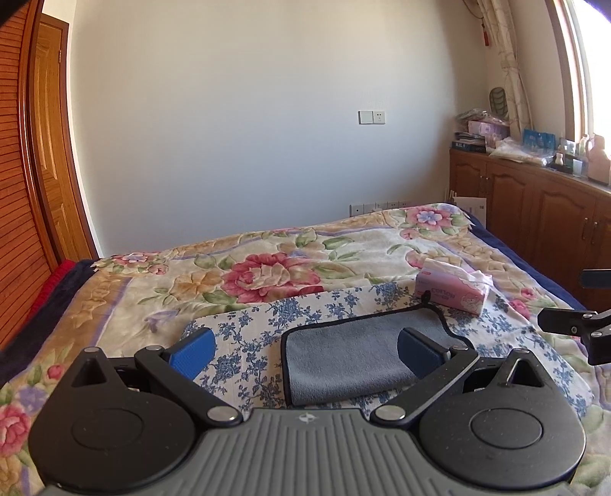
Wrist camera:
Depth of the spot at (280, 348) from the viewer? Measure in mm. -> 465 millimeters
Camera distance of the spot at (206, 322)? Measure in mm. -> 571 millimeters
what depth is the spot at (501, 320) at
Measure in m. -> 0.47 meters
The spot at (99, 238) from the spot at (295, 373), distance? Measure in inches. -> 74 inches
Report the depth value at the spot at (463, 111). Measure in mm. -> 1580 millimeters
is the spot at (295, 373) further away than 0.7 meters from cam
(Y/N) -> N
